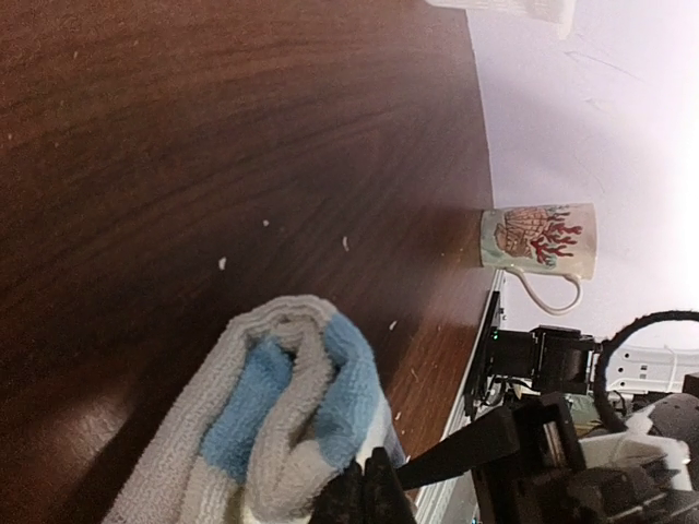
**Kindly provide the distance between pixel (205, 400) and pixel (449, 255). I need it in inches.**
It's about 9.9 inches.

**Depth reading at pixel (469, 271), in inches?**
It's about 14.6 inches away.

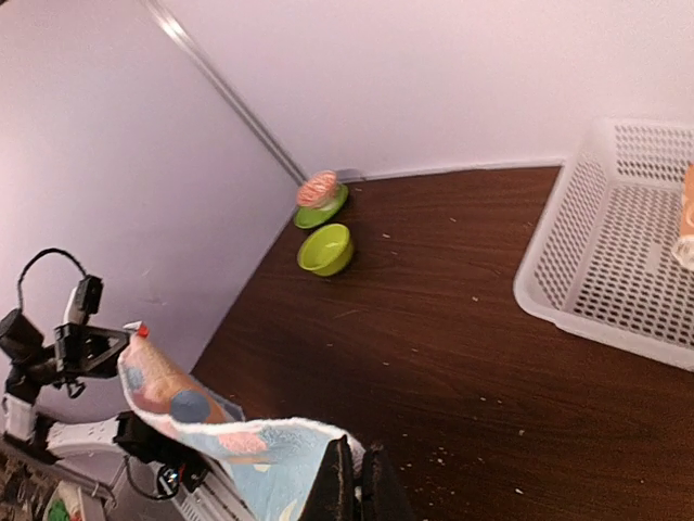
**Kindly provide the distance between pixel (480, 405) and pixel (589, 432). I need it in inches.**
It's about 5.4 inches.

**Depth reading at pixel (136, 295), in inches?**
It's about 29.1 inches away.

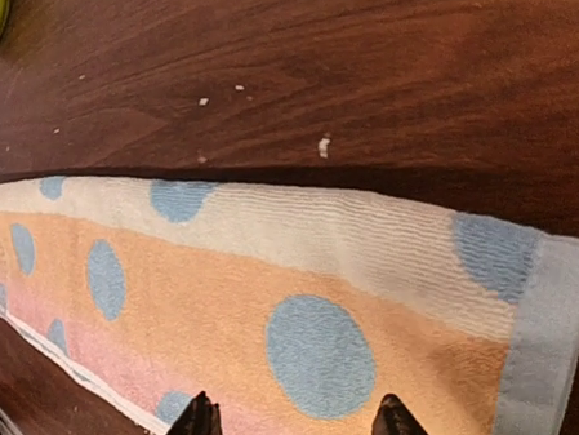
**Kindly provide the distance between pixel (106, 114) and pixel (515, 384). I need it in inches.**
It's about 9.4 inches.

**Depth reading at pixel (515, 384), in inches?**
It's about 3.7 inches away.

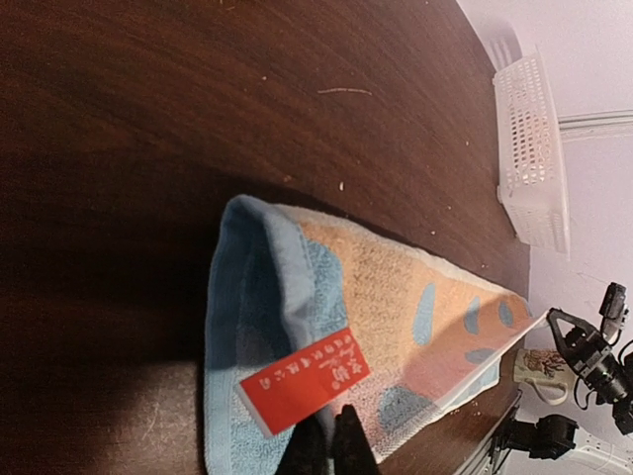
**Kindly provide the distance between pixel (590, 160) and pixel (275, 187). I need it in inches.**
It's about 36.9 inches.

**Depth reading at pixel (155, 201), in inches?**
It's about 4.2 inches away.

